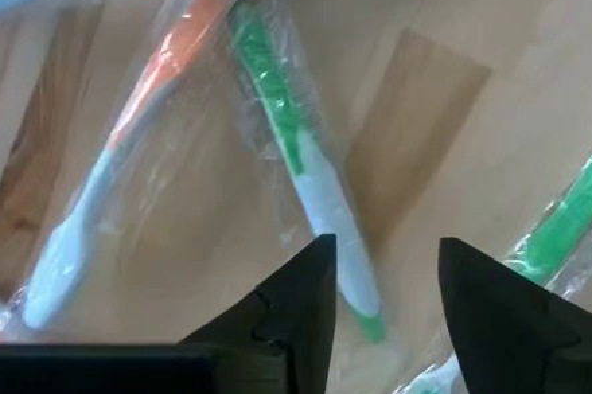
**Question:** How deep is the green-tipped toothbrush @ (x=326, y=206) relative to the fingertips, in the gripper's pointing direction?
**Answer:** 2.1 centimetres

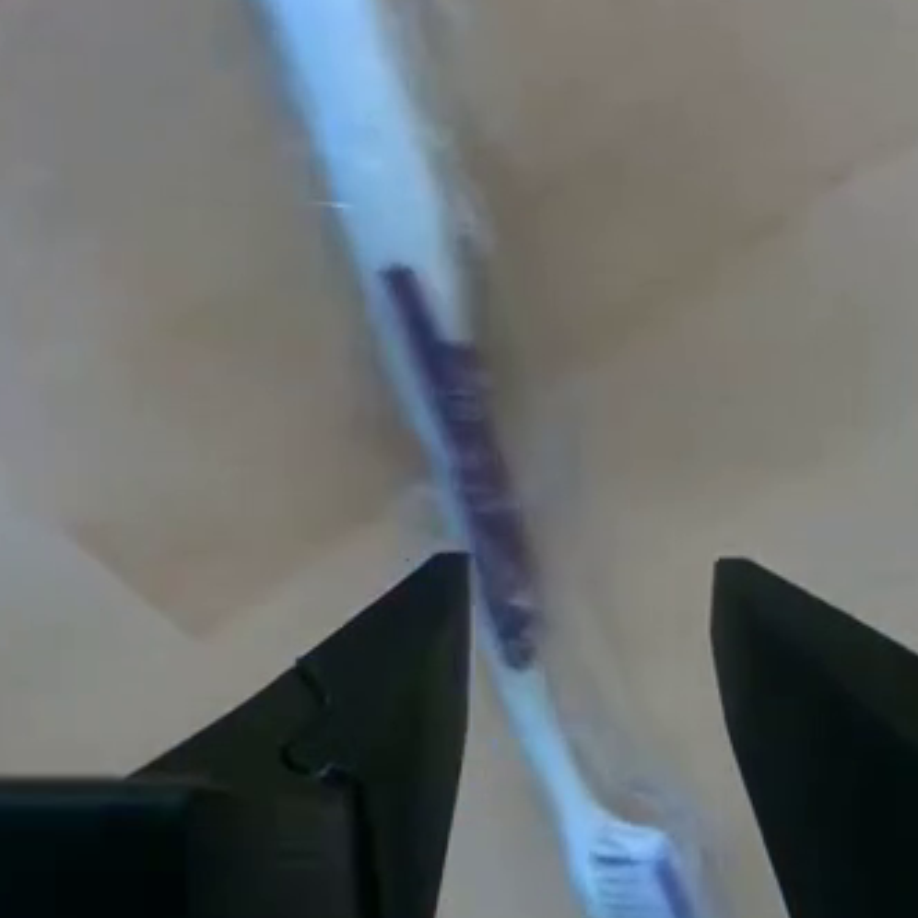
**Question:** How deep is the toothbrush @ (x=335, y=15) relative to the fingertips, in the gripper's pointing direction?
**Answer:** 0.9 centimetres

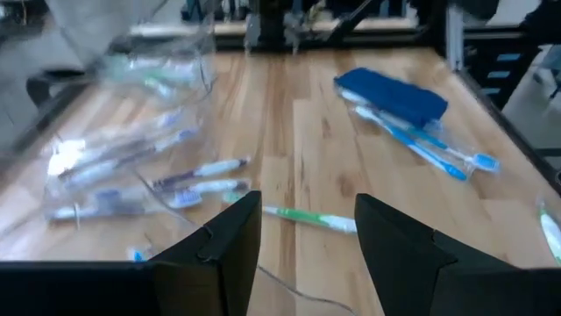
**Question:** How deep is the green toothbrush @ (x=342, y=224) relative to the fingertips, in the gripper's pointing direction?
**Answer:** 17.2 centimetres

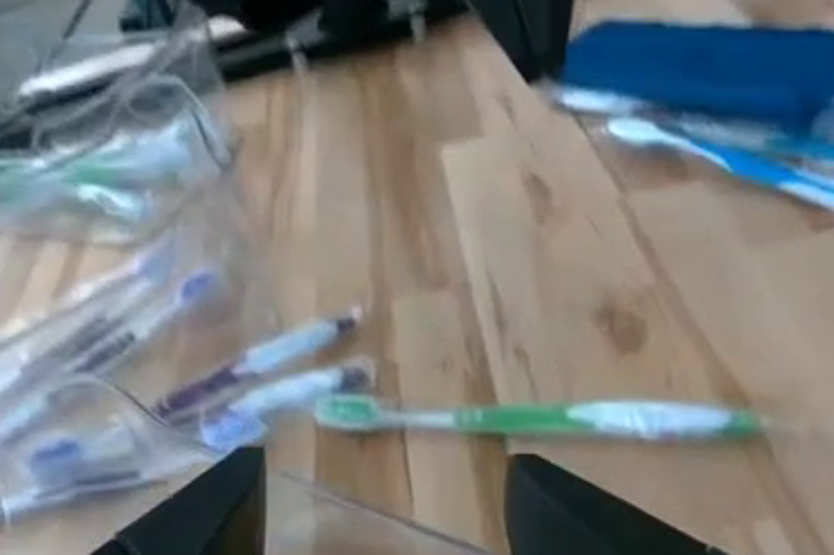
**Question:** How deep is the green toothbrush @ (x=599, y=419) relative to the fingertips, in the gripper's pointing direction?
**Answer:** 18.5 centimetres

